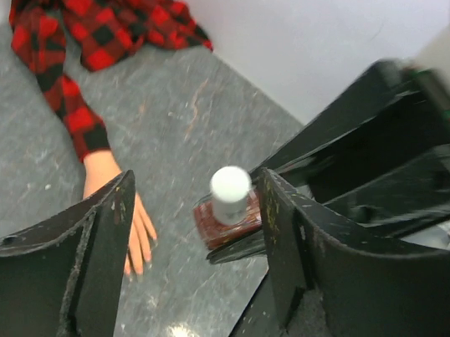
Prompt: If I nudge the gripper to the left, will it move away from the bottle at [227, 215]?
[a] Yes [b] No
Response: [a]

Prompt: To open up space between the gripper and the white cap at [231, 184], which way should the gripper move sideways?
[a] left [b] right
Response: [a]

